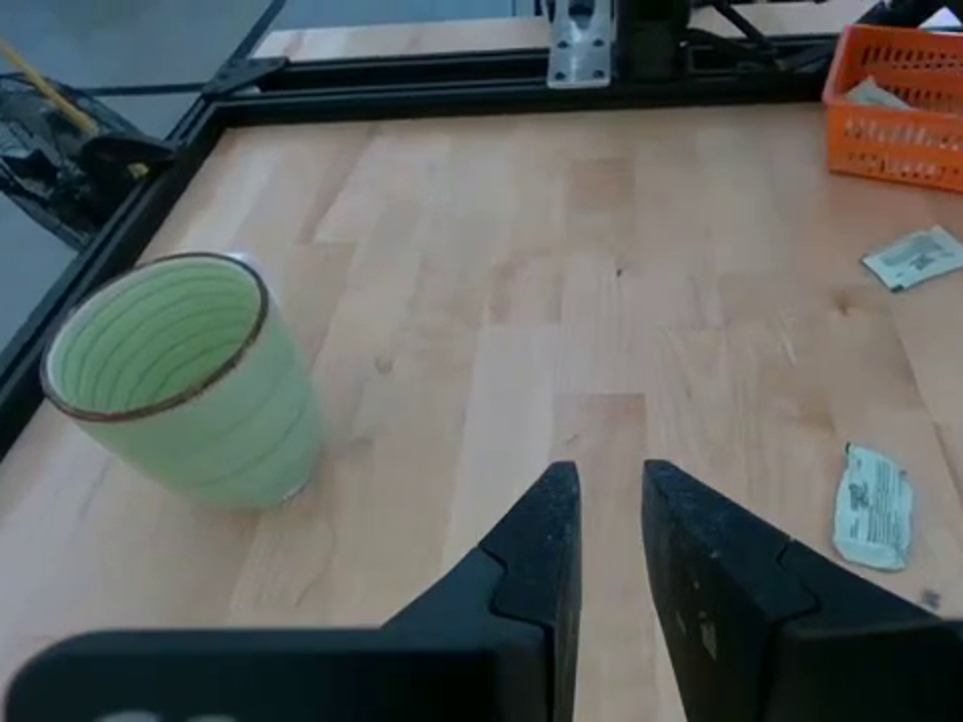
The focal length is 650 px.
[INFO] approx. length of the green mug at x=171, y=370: 4.4in.
